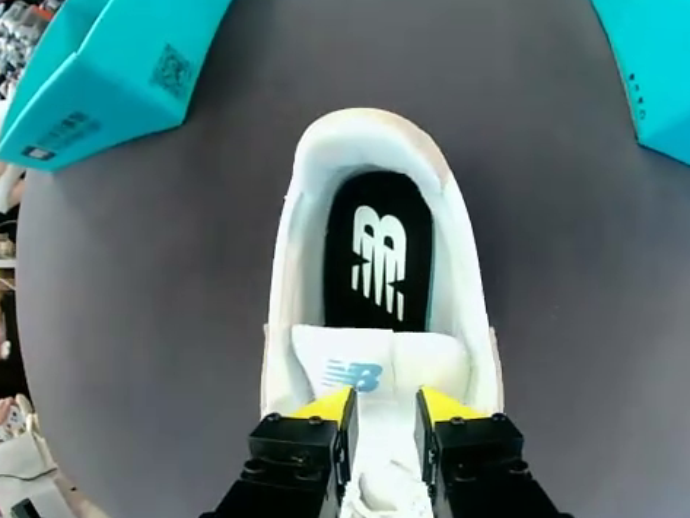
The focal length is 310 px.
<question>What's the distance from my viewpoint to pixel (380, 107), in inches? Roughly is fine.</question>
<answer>8</answer>
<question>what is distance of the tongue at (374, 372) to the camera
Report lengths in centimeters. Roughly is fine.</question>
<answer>10</answer>
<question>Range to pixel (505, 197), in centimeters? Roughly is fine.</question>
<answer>19</answer>
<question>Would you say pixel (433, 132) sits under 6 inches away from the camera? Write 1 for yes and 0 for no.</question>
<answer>0</answer>
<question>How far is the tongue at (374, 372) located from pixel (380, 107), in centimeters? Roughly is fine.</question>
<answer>19</answer>
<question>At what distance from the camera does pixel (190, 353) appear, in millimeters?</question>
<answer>236</answer>
